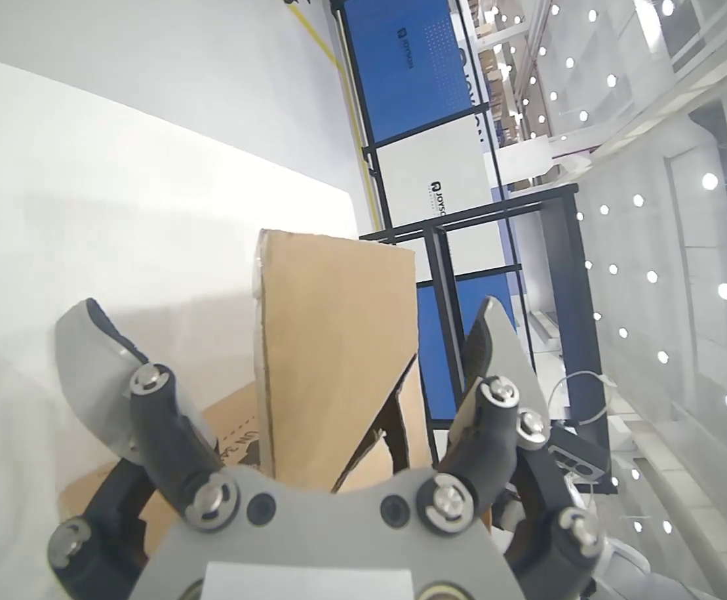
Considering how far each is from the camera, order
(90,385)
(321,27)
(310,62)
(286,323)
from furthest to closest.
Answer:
(321,27) → (310,62) → (286,323) → (90,385)

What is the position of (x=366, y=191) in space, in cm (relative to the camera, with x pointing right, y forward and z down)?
(2.6, 301.4, -104.5)

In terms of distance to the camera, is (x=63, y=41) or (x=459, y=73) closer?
(x=63, y=41)

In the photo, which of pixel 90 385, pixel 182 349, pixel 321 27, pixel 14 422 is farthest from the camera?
pixel 321 27

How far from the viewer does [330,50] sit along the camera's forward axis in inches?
105.23

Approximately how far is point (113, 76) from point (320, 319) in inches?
48.58

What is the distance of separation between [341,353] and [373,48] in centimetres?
365.5

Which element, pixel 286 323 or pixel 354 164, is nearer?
pixel 286 323

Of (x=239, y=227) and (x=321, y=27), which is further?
(x=321, y=27)

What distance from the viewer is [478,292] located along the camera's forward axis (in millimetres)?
3022

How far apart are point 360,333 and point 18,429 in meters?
0.201

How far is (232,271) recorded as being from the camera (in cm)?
32.8

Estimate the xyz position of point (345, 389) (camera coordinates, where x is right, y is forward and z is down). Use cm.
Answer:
(-1.0, 16.9, 4.8)

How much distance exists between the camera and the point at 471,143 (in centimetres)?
282.2

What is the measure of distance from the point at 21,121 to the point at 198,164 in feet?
0.494

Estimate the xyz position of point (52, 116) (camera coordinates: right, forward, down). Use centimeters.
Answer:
(-20.9, 17.4, -12.4)

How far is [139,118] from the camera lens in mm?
238

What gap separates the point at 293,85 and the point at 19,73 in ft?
7.169

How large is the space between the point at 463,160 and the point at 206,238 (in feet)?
9.933

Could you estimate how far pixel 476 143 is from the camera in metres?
2.809

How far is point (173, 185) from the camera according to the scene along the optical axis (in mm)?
265

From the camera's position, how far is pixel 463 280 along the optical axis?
3.039 m

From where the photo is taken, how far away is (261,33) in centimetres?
165.5
